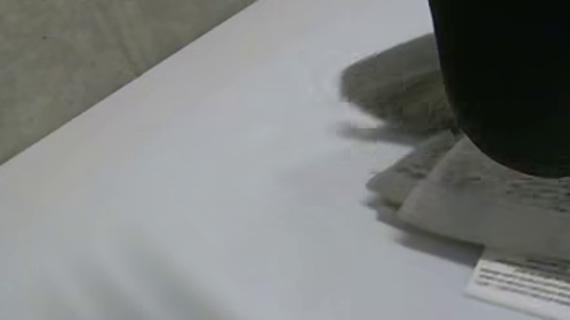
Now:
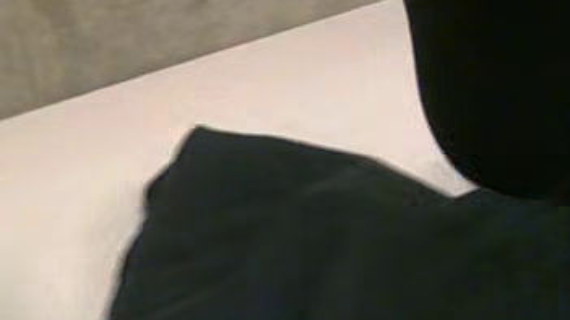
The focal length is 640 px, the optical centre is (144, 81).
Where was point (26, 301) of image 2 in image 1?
[203, 239]
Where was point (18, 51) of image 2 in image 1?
[106, 23]
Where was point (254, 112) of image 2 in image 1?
[363, 11]
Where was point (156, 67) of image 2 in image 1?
[243, 4]
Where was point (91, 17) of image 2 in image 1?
out of view
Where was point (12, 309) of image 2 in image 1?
[192, 249]
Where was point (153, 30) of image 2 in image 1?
out of view
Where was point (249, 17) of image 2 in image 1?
out of view
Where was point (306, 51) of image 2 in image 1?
out of view
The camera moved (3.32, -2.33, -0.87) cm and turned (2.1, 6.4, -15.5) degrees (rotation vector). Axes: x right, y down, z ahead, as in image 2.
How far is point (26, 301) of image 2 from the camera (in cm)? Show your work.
Same point in image 1: (203, 239)
Lens distortion: small
Corrected for the turn = (203, 239) rotated by (-2.1, -6.4, 15.5) degrees = (84, 264)
Shift in x = 84 - 26 = 58 px
Pixels from centre = 84 - 144 = -60 px
Depth = (focal length * move right - pixels from centre * move ahead) / shift = (640 * 3.32 - (-60) * (-0.87)) / 58 = (2124.8 - 52.2) / 58 = 2072.6 / 58 = 35.7 cm
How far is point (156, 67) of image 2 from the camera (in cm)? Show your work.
Same point in image 1: (243, 4)
Lens distortion: small
Corrected for the turn = (243, 4) rotated by (-2.1, -6.4, 15.5) degrees = (185, 47)
Shift in x = 185 - 156 = 29 px
Pixels from centre = 185 - 144 = 41 px
Depth = (focal length * move right - pixels from centre * move ahead) / shift = (640 * 3.32 - 41 * (-0.87)) / 29 = (2124.8 - (-35.67)) / 29 = 2160.47 / 29 = 74.5 cm
